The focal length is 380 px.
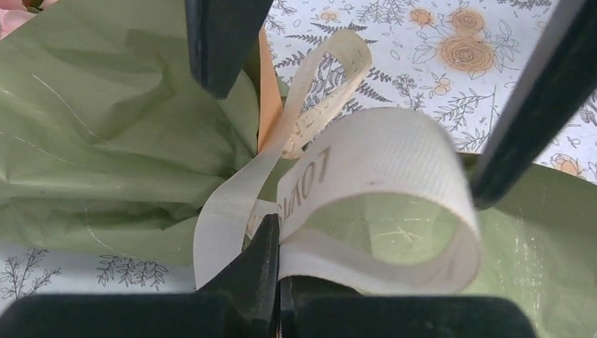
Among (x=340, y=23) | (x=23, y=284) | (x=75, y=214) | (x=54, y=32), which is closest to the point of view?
(x=54, y=32)

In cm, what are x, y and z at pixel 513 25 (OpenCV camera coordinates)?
(18.4, -12.3, 33.3)

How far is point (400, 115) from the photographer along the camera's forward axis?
79mm

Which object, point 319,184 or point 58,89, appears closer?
point 319,184

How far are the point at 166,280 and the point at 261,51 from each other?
145mm

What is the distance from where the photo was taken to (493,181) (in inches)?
2.79

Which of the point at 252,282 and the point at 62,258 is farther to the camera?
the point at 62,258

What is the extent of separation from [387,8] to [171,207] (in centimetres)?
27.3

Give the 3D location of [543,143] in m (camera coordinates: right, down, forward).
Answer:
(0.041, -0.004, 0.064)

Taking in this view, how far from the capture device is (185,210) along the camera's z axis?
189 millimetres

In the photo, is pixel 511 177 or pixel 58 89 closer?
pixel 511 177

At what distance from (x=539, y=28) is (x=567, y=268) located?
245 mm

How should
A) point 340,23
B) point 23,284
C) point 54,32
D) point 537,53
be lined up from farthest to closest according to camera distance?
point 340,23 > point 23,284 > point 54,32 > point 537,53

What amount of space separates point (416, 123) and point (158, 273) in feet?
0.659

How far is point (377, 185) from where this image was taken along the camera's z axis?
0.232 ft

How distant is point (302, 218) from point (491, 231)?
0.410 ft

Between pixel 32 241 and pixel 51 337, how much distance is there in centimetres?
19.4

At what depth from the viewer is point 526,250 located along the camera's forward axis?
174 millimetres

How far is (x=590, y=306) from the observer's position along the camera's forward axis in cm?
16.3

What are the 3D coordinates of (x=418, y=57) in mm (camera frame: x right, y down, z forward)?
(98, -91, 317)

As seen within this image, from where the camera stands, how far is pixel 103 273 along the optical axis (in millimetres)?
231

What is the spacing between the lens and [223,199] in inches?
6.89

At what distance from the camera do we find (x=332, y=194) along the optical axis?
0.078m
